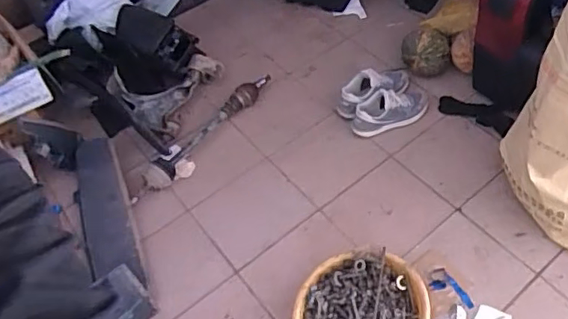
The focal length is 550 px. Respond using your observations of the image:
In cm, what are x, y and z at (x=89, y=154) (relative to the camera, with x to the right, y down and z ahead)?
(-62.0, -2.5, 199.0)

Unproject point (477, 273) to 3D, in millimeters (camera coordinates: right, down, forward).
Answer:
(527, 313, 1466)

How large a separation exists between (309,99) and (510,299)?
100.5 cm

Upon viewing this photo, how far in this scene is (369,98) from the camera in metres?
1.839

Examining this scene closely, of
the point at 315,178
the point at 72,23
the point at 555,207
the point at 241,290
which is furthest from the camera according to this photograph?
the point at 72,23

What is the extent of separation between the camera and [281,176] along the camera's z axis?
6.005 ft

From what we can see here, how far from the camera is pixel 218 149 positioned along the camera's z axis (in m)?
1.935

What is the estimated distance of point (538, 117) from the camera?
128.6cm

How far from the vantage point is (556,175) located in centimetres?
134.9

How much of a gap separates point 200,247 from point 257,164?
12.46 inches

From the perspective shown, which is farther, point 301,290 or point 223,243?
point 223,243

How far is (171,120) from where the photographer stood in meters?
1.988

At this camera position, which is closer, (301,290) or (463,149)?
(301,290)

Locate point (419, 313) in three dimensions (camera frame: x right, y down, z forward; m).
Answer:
(0.343, 0.385, 1.381)

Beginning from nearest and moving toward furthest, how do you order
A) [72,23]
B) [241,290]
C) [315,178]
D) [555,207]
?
[555,207]
[241,290]
[315,178]
[72,23]

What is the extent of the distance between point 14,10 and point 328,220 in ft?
5.018

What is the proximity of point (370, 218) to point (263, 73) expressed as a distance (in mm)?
729

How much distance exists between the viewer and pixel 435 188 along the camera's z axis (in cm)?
164.7

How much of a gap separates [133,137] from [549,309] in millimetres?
1411

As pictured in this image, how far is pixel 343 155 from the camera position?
5.964 ft

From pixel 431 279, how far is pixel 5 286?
1311 mm

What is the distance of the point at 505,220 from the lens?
1525mm

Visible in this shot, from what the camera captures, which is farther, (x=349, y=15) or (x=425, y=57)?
(x=349, y=15)
